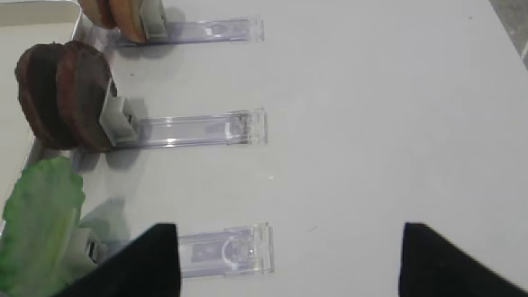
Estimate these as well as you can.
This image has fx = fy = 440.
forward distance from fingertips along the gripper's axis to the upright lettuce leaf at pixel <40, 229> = 12.8 cm
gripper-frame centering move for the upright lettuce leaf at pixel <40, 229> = 14.8 cm left / 6.8 cm down
